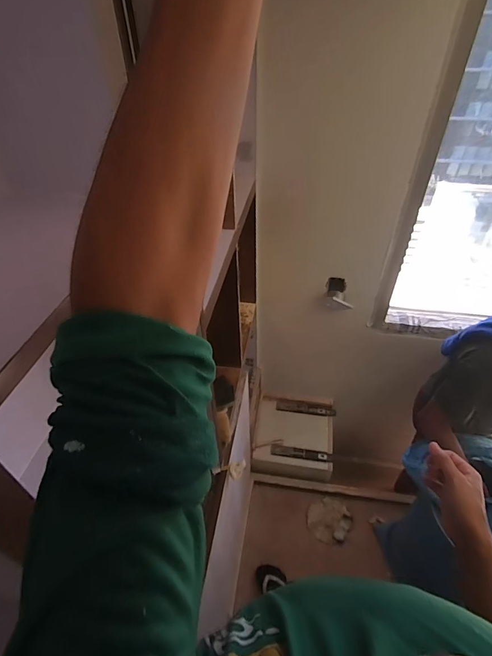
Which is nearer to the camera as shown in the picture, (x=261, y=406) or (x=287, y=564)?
(x=287, y=564)

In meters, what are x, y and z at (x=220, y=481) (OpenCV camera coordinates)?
(-0.062, 0.379, 0.890)

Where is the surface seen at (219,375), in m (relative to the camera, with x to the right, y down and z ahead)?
(-0.079, 0.143, 1.072)

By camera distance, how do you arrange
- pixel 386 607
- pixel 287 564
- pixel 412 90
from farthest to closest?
pixel 287 564, pixel 412 90, pixel 386 607

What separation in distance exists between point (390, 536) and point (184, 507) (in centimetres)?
144.4

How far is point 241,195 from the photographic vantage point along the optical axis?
105.9 cm

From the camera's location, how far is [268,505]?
145.6 centimetres

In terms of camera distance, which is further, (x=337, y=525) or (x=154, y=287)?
(x=337, y=525)

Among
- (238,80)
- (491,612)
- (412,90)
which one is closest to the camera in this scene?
(238,80)

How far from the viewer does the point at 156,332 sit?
19.3cm

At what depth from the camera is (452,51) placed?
0.791 meters

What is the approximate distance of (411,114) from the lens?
926 mm

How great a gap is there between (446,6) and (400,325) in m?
0.928

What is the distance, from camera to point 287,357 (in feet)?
5.317

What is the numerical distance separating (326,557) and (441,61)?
1.567 meters

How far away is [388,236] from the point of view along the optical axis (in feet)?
3.802

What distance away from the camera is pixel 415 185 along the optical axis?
3.316 feet

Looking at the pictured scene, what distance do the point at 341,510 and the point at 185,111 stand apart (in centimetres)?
156.7

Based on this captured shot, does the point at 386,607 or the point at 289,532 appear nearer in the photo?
the point at 386,607

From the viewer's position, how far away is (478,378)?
3.418ft

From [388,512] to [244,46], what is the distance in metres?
1.606

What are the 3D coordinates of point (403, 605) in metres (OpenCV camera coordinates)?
(0.129, 0.227, 0.293)

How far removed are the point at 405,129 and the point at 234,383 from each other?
2.833ft
